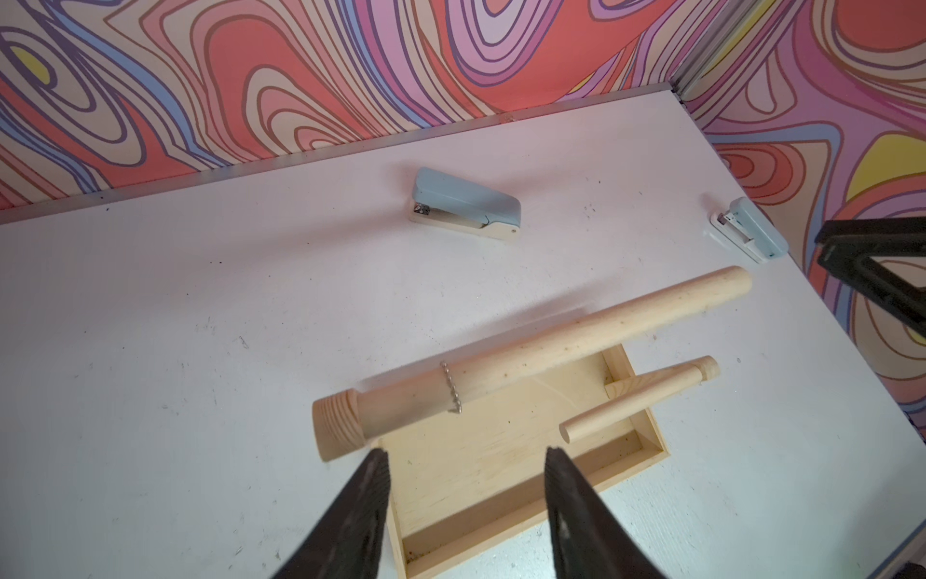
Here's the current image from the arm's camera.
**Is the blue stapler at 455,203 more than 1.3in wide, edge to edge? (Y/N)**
Y

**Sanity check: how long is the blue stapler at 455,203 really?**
14.1cm

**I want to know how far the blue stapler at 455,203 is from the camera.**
40.7cm

